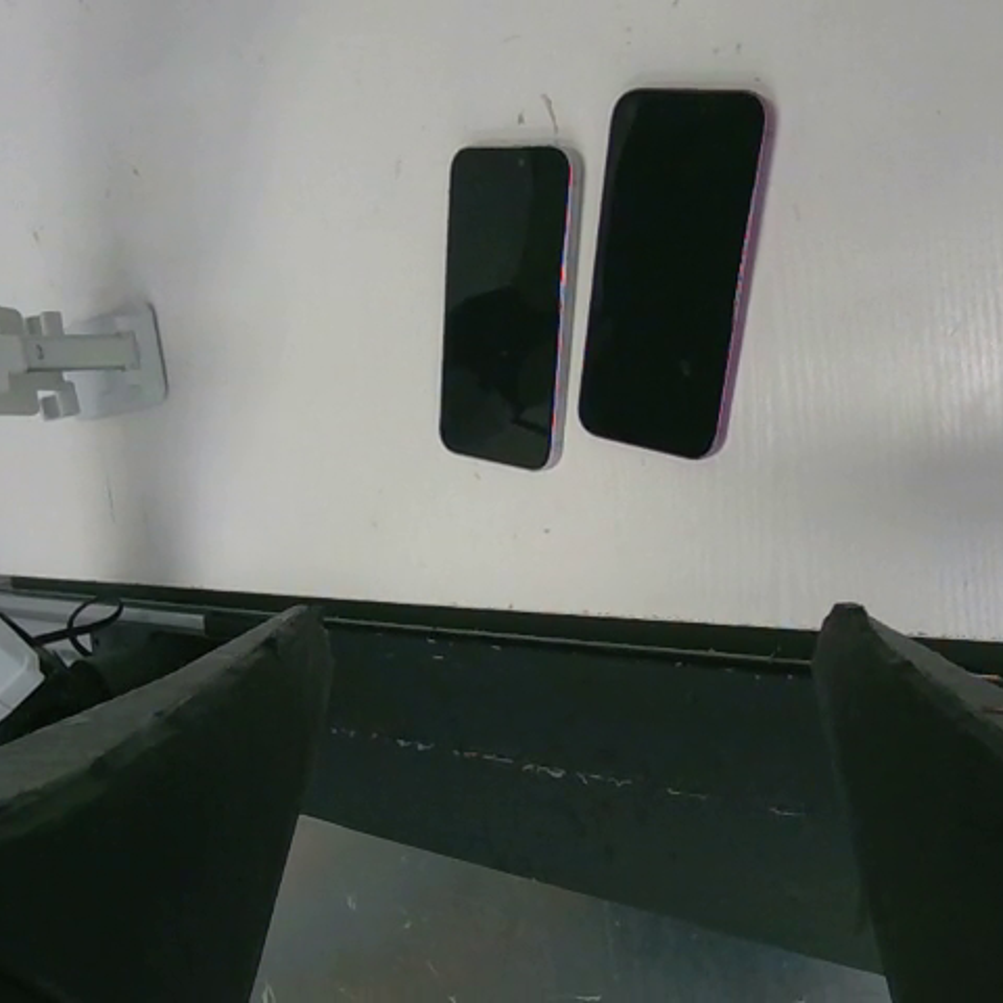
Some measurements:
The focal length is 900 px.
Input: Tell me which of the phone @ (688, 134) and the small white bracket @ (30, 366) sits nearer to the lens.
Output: The phone
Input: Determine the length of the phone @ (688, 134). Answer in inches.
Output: 5.8 in
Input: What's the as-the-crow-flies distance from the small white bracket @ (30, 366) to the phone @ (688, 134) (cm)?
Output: 40.3 cm
